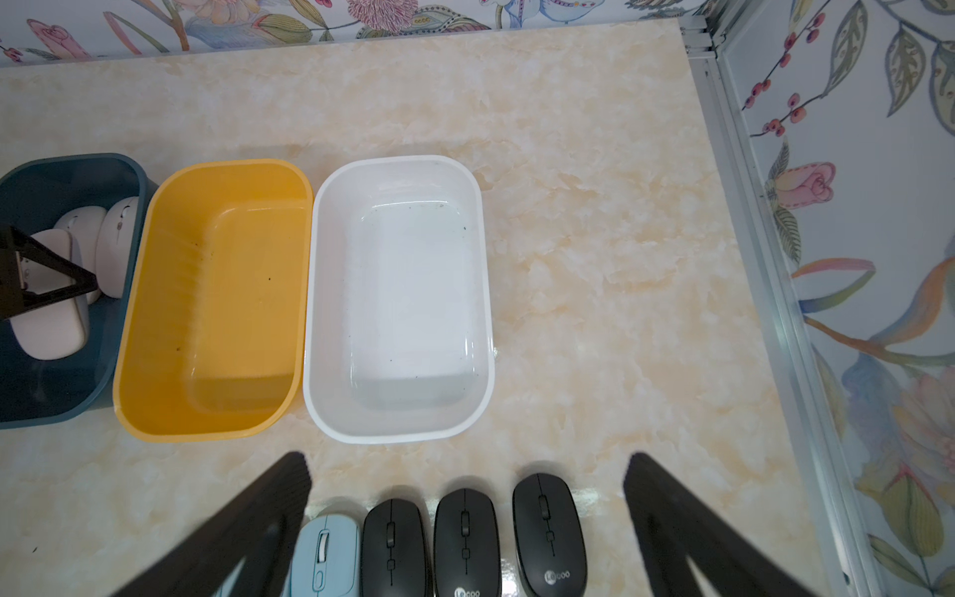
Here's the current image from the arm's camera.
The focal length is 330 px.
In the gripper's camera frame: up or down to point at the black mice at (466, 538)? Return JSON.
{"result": "down"}
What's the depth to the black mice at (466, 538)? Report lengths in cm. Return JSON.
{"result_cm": 28.5}
